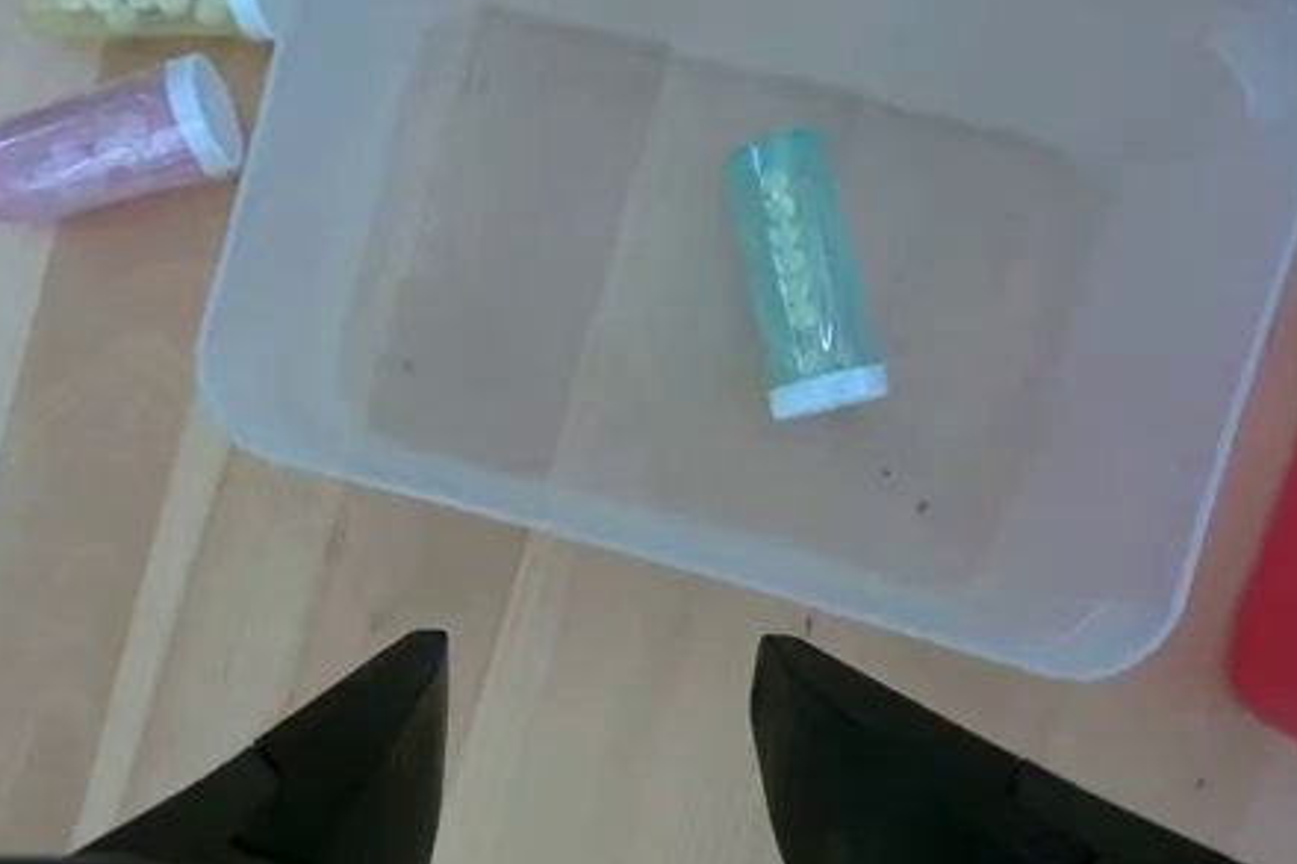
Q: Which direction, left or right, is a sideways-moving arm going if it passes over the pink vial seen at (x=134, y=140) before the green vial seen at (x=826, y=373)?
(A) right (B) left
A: A
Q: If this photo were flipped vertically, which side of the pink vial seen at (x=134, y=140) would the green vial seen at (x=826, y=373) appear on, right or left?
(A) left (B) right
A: B
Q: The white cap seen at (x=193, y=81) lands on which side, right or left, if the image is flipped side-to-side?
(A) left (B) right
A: B
